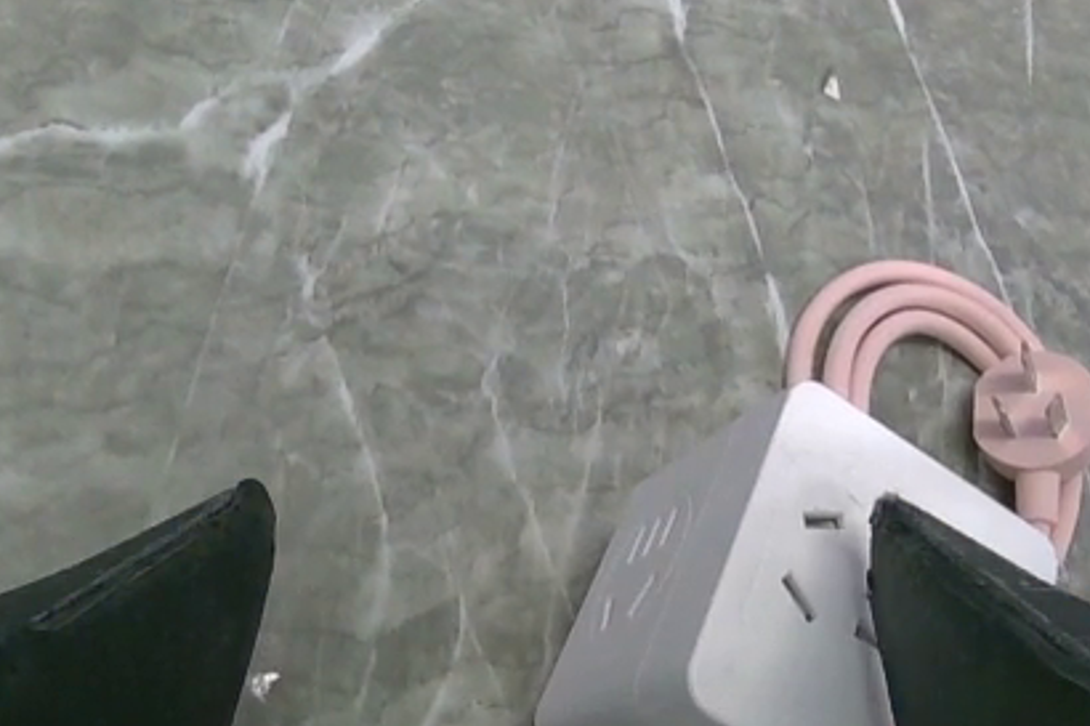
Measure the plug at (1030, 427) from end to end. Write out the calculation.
Physical size ≈ 3.7 cm
Edge pixels: (973, 395), (1088, 461)
Apparent size = √((1088 − 973)² + (461 − 395)²) = 133 px
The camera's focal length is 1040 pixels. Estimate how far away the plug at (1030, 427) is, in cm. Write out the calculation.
Distance from the camera = focal length × physical size / apparent size = 1040 × 3.7 / 133 = 28.9 cm
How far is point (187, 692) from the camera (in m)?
0.12
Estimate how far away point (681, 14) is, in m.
0.32
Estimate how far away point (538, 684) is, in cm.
22.4
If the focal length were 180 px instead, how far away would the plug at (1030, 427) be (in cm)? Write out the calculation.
Distance from the camera = focal length × physical size / apparent size = 180 × 3.7 / 133 = 5.0 cm
